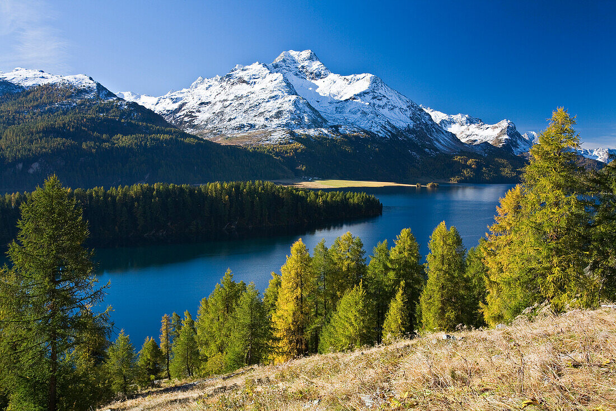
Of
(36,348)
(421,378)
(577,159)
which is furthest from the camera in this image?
(577,159)

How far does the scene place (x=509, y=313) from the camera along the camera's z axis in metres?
18.7

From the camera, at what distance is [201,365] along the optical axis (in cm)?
2855

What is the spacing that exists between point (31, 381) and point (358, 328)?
661 inches

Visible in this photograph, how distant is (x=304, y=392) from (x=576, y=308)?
10.1m

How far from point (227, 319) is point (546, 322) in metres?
25.0

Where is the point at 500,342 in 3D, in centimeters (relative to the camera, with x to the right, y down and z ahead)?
(446, 319, 747)

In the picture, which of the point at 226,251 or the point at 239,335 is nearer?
the point at 239,335

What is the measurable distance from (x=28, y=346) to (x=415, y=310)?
24400mm

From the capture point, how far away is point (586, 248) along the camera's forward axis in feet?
49.3

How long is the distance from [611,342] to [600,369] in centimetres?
135

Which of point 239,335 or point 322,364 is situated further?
point 239,335

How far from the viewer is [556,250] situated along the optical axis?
49.0 feet

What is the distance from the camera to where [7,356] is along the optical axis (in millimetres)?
12758

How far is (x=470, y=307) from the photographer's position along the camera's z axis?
81.9 ft

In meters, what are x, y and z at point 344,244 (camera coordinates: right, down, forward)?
(3.37, 3.63, 30.09)

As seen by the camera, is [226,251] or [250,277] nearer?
[250,277]

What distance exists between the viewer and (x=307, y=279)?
84.4 feet

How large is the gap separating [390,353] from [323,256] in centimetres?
1934

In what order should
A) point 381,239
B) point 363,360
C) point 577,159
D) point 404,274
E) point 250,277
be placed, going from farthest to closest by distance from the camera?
point 381,239, point 250,277, point 404,274, point 577,159, point 363,360

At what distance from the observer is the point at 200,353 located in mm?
31359

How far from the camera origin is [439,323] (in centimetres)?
2241

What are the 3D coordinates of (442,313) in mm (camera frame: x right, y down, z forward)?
(9612, 7693, 23016)
